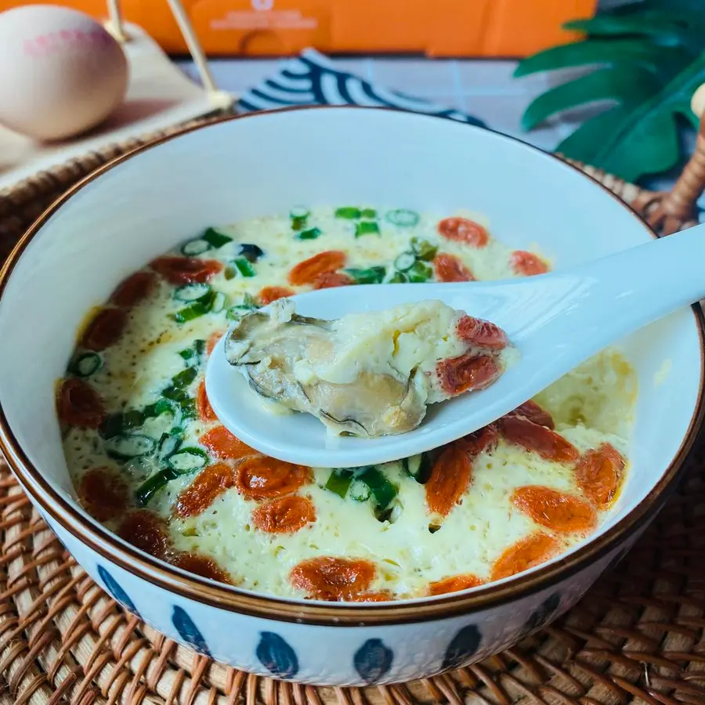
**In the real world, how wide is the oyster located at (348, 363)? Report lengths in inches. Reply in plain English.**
The real-world width of the oyster located at (348, 363) is close to 0.9 in.

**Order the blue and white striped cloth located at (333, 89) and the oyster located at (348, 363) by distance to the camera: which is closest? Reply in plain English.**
Comparing the blue and white striped cloth located at (333, 89) and the oyster located at (348, 363), the smaller distance from the camera belongs to the oyster.

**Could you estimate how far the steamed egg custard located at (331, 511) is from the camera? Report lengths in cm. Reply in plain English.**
In this image, the depth of the steamed egg custard located at (331, 511) is roughly 22.7 cm.

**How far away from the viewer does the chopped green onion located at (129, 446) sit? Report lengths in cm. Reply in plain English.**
Relative to the camera, the chopped green onion located at (129, 446) sits at a depth of 24.2 cm.

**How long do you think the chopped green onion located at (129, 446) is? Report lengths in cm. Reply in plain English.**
Tip to tip, the chopped green onion located at (129, 446) measures about 1.1 cm.

